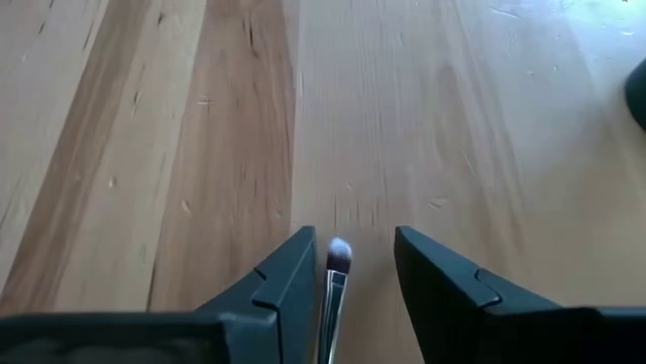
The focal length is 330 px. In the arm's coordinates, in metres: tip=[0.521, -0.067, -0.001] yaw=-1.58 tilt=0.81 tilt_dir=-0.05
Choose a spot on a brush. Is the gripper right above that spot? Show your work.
Brush: at (339, 253)
Going straight down, the gripper lands at: (361, 237)
Offset right in the picture ≈ -0.007 m
Offset up in the picture ≈ -0.006 m
Picture right, in the arm's axes = (cos(yaw), sin(yaw)) = (cos(-1.58), sin(-1.58)) = (-0.009, -1.000)
Picture up, in the arm's axes = (-sin(yaw), cos(yaw)) = (1.000, -0.009)
Move = offset right · picture right + offset up · picture up = -0.007 · (-0.009, -1.000) + (-0.006) · (1.000, -0.009) = (-0.006, 0.007) m
New position = tip + move = (0.521, -0.067) + (-0.006, 0.007) = (0.515, -0.060) m
Distance to move = √((-0.006)² + 0.007²) = 0.009 m
Lined up (within 0.02 m)? 0.009 < 0.02, so yes
